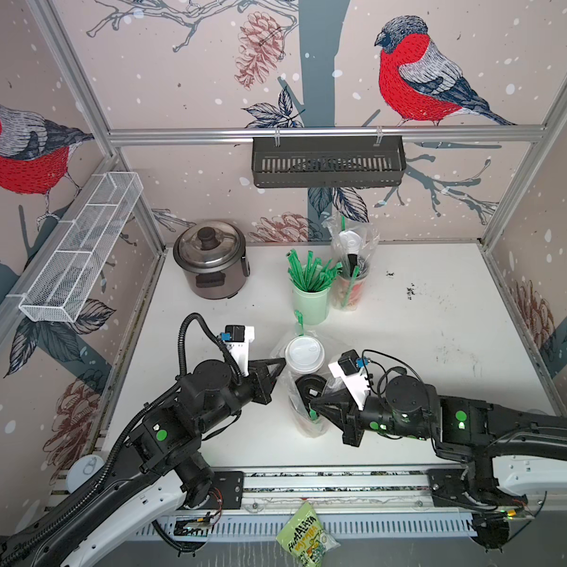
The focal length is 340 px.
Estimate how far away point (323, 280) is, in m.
0.884
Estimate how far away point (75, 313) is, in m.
0.680
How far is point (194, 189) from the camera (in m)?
1.110
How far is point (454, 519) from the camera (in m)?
0.717
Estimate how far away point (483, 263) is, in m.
1.180
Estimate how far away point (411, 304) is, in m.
1.078
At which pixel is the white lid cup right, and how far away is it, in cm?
(352, 240), 99.6 cm
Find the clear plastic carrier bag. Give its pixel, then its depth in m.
(354, 241), 0.992 m
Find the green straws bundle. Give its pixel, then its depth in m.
(313, 276), 0.980 m
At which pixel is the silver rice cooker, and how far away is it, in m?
(213, 260), 0.939 m
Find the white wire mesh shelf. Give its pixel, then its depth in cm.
(110, 195), 93.1 cm
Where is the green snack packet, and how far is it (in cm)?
(303, 532), 69.5 cm
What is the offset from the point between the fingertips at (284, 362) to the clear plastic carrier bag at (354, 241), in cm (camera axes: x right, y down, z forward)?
18.4, -27.5, 28.6
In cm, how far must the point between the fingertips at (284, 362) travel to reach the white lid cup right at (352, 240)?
44.0
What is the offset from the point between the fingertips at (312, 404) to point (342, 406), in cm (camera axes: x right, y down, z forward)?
5.1, -1.8, -5.5
